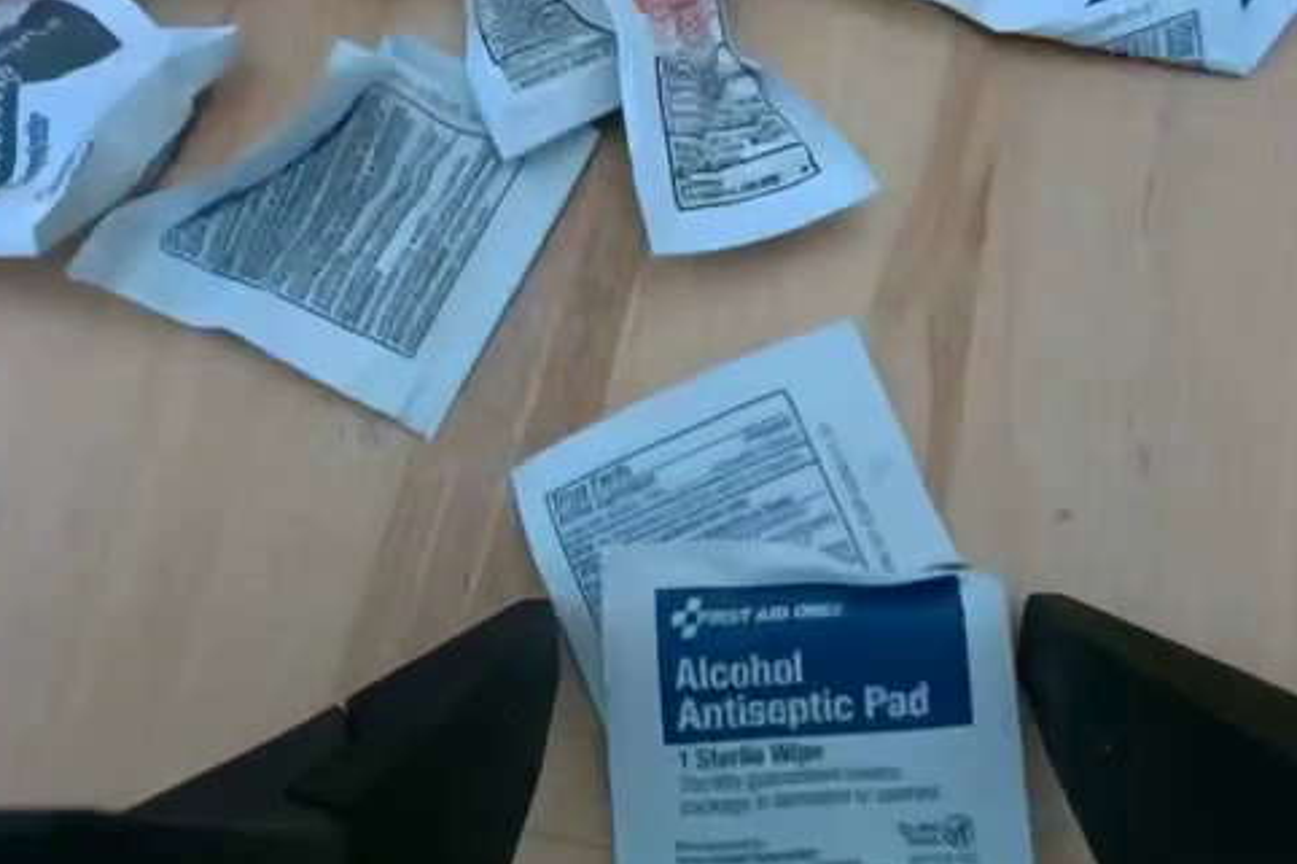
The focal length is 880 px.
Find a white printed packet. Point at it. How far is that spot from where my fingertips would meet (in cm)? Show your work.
Where the fingertips would meet: pixel (790, 625), depth ≈ 10.9 cm
White printed packet: pixel (539, 49), depth ≈ 12.5 cm
Forward = object depth - fingertip depth = 12.5 - 10.9 = 1.6 cm
Right of the fingertips ≈ -3.4 cm
Down from the fingertips ≈ -7.9 cm
Total distance = √(forward² + right² + down²) = √(1.6² + (-3.4)² + (-7.9)²) = 8.7 cm
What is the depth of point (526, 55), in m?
0.124
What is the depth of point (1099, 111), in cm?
12.7
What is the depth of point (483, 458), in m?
0.117
